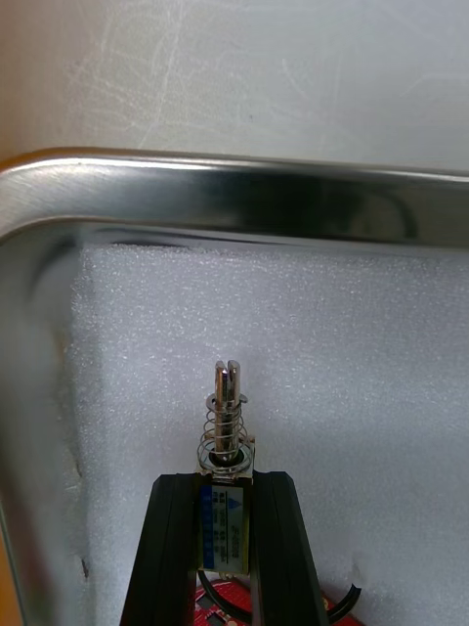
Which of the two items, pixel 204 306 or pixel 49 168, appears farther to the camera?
pixel 204 306

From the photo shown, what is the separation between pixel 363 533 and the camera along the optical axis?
12.3 centimetres

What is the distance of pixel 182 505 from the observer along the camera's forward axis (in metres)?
0.09

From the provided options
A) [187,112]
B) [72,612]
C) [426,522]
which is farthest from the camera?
[72,612]

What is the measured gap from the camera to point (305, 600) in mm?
65

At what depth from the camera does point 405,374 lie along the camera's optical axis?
10.2 centimetres

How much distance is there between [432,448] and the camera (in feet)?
0.36

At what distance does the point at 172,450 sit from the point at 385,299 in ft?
0.25

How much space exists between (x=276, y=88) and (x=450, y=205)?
0.147ft

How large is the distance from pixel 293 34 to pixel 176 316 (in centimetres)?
6.8

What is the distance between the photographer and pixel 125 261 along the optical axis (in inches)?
3.79

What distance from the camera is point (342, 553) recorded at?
0.414ft

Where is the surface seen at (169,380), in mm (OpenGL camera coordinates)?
(-16, -21, -108)

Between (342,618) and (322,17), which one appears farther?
(342,618)

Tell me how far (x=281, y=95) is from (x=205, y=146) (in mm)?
20

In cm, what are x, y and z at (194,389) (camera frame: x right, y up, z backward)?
(-0.8, -2.4, -10.8)

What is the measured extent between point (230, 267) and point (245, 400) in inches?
1.35

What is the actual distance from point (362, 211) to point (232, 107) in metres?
0.04

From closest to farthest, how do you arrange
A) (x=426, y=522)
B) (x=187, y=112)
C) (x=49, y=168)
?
(x=49, y=168) → (x=187, y=112) → (x=426, y=522)

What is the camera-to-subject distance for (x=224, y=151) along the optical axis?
0.09m

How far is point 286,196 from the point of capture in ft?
0.20

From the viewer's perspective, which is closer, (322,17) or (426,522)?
(322,17)

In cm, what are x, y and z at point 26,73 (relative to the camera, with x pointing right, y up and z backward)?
(-4.4, 5.1, -8.5)
